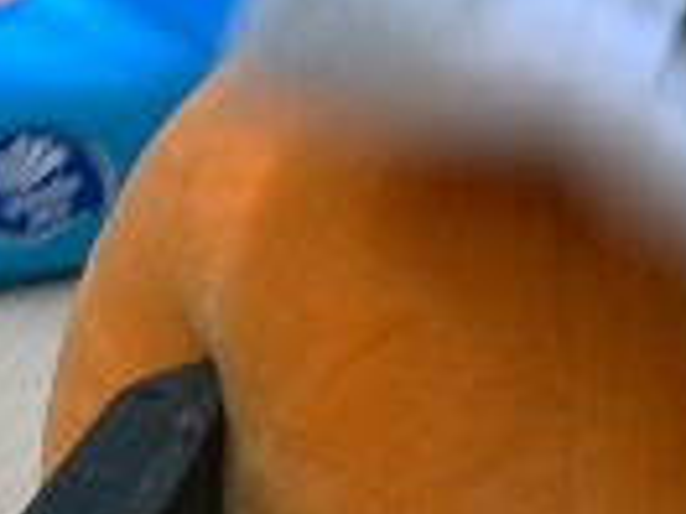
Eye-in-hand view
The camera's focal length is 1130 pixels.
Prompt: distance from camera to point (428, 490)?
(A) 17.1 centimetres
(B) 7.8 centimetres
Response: B

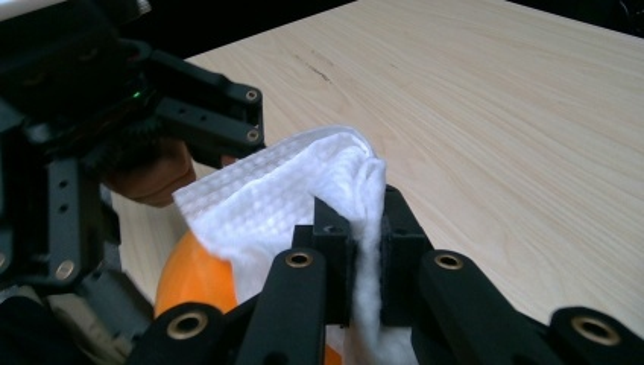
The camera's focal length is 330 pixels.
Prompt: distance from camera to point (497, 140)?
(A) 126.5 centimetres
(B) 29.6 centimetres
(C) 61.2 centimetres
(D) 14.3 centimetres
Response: B

